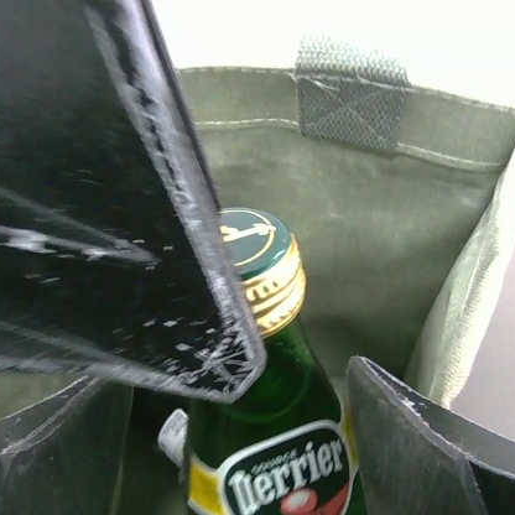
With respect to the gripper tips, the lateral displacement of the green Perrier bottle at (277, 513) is 1.0 cm right.
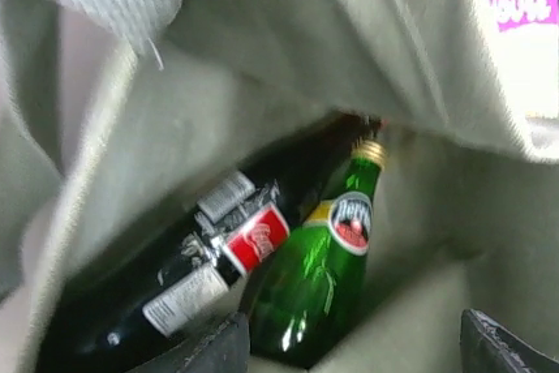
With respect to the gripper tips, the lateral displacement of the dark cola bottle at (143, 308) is 13.0 cm left.
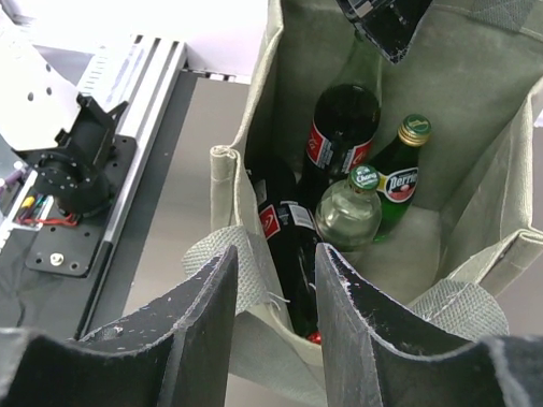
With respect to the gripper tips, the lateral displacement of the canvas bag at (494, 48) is 16.8 cm right.
